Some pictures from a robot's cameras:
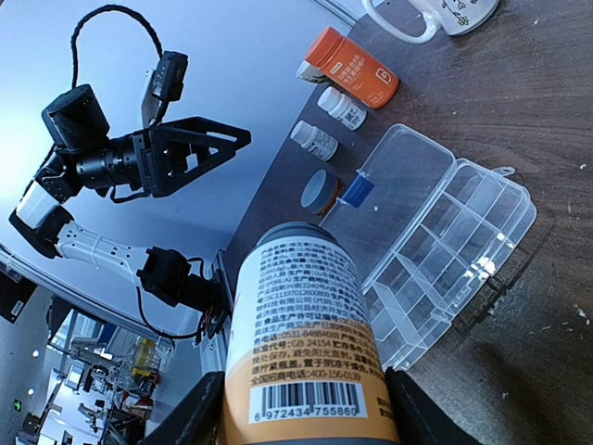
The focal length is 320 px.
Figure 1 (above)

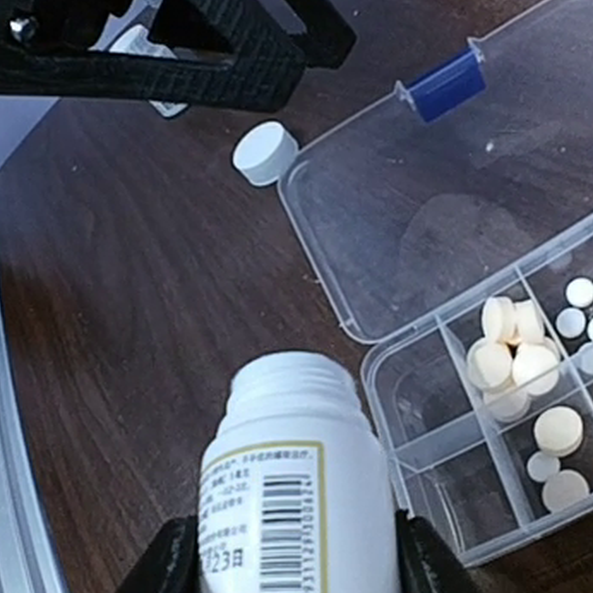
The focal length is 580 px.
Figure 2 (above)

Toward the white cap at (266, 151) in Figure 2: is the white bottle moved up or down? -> up
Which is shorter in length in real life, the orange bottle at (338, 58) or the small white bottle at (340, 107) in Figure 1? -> the small white bottle
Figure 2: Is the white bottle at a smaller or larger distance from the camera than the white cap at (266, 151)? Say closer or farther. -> closer
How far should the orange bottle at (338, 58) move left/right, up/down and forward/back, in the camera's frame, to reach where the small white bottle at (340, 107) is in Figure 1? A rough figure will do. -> 1 cm right; 4 cm down; 6 cm forward
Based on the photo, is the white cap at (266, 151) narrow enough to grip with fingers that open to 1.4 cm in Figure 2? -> no
